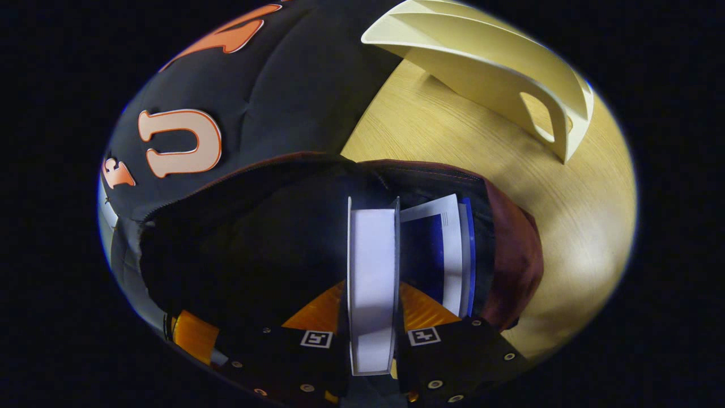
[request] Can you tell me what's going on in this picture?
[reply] A gripper is holding a thick book by an open dark bag with papers or booklets inside, next to a file holder on a wooden surface and a dark cloth with large letters on it.
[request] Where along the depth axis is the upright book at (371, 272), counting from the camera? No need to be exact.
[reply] 114 millimeters
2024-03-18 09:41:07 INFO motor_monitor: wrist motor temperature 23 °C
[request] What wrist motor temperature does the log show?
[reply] The log shows a wrist motor temperature of 23 °C.
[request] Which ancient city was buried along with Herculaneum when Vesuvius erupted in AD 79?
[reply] Pompeii was buried by that eruption.
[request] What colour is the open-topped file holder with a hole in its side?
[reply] Pale cream-yellow
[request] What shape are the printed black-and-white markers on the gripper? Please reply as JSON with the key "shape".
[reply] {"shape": "square"}
